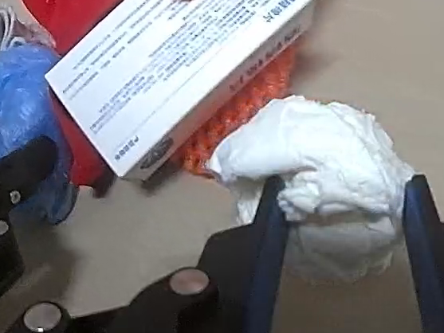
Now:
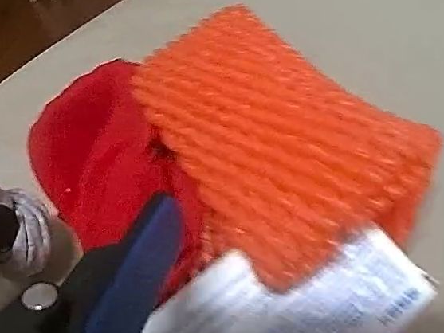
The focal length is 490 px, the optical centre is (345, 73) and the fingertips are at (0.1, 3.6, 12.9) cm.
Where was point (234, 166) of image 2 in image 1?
out of view
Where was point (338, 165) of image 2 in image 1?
out of view
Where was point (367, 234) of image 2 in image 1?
out of view
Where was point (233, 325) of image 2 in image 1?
[148, 29]
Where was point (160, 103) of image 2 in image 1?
out of view
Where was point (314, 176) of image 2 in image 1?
out of view
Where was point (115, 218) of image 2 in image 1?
[83, 7]
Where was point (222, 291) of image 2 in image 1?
[143, 4]
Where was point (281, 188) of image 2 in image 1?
out of view
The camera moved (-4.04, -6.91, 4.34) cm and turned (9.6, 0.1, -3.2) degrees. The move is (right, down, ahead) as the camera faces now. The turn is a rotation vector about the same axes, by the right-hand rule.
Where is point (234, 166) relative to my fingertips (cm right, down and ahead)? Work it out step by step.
Match in image 1: out of view, so can't triangulate
Depth ≈ 15.6 cm
Right of the camera ≈ -3.7 cm
Down from the camera ≈ 3.1 cm
Offset = (right, down, depth) − fingertips = (-3.7, 3.1, 15.6) − (0.1, 3.6, 12.9) = (-3.8, -0.5, 2.7) cm
Would closing now pinch that exact spot? no
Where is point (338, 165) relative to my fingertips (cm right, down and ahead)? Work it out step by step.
Match in image 1: out of view, so can't triangulate
Depth ≈ 14.3 cm
Right of the camera = (x − centre x) × depth ÷ focal length = (338 − 345) × 14.3 ÷ 490 = -0.2 cm
Down from the camera = (y − centre y) × depth ÷ focal length = (165 − 73) × 14.3 ÷ 490 = 2.7 cm
Offset = (right, down, depth) − fingertips = (-0.2, 2.7, 14.3) − (0.1, 3.6, 12.9) = (-0.3, -0.9, 1.4) cm
Would closing now pinch that exact spot? no
